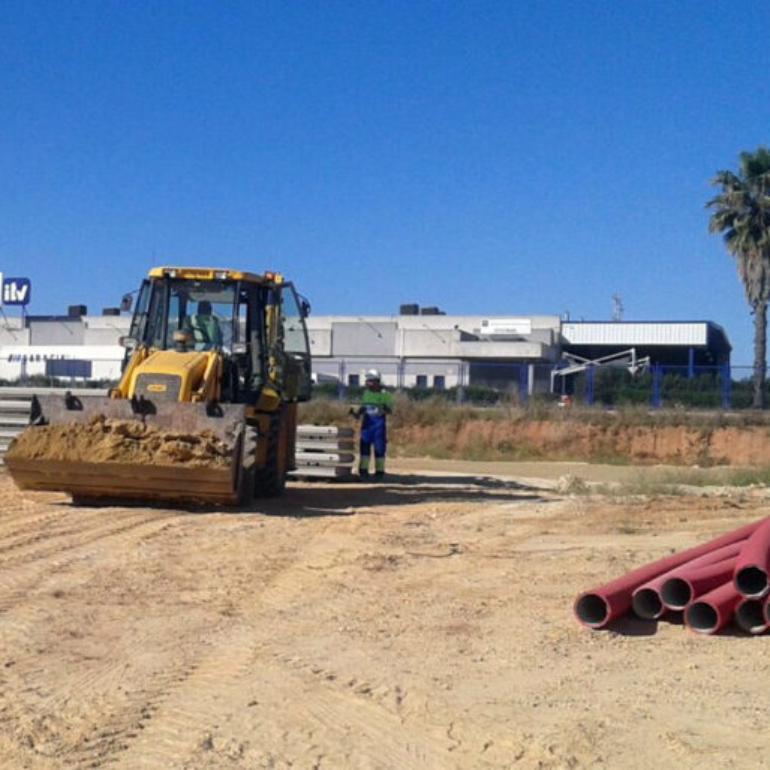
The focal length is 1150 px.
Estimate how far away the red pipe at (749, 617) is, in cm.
671.5
